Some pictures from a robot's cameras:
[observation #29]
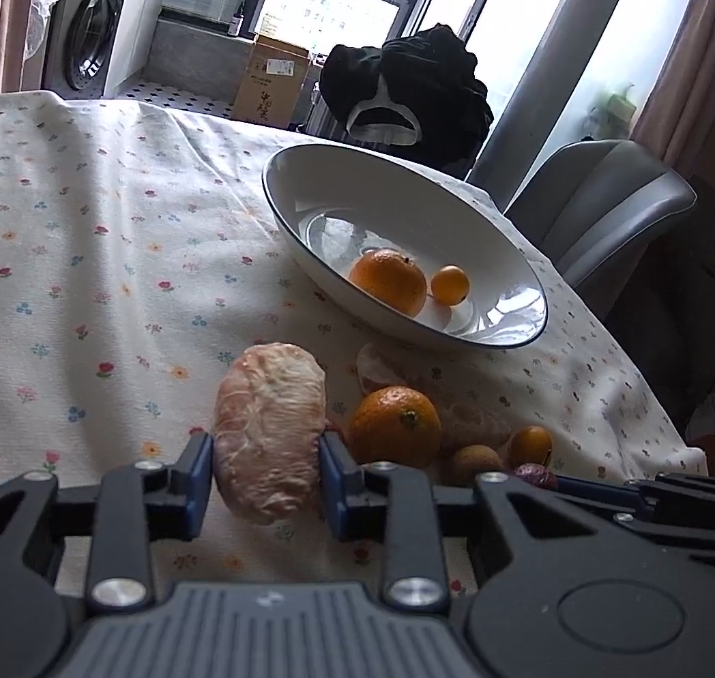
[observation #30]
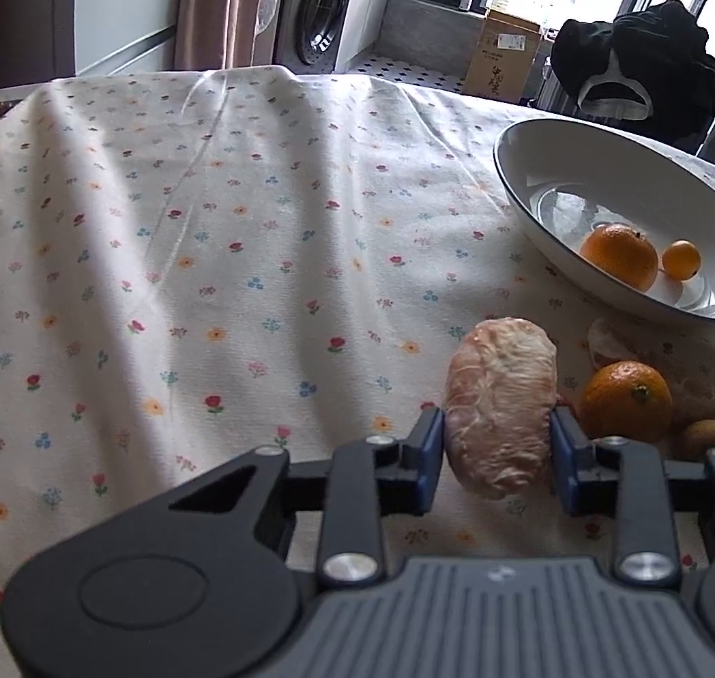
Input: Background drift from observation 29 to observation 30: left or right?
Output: right
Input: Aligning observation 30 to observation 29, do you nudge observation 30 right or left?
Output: left
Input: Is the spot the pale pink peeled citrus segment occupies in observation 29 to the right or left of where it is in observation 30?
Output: left
